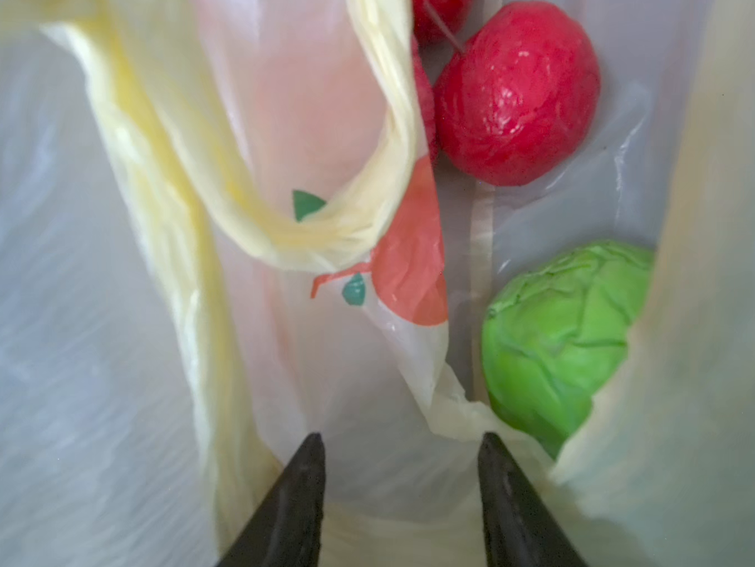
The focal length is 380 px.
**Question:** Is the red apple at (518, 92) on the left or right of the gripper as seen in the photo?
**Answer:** right

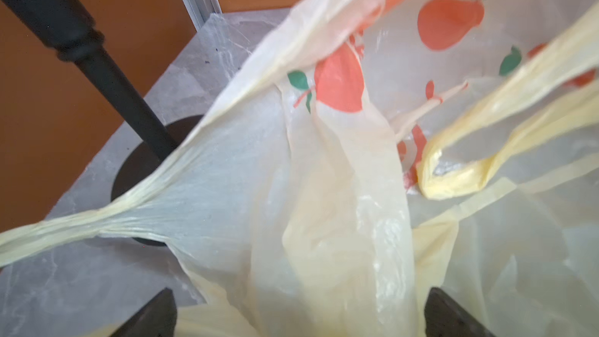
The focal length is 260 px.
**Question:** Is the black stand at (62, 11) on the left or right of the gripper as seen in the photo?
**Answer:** left

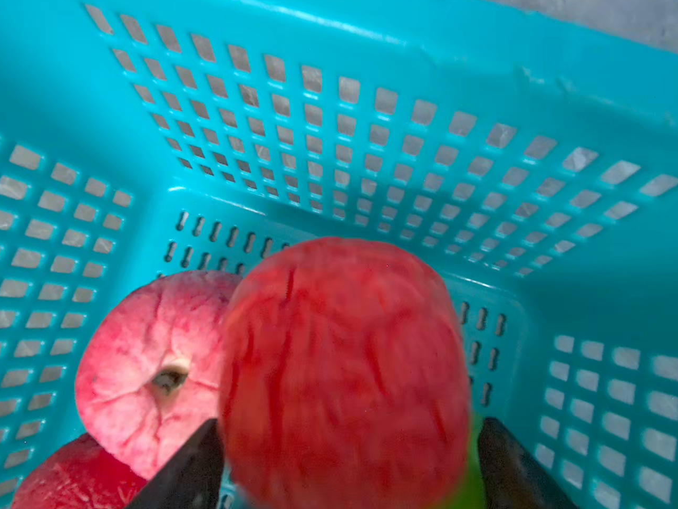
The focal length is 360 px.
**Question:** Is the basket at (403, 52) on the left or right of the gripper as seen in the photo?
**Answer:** right

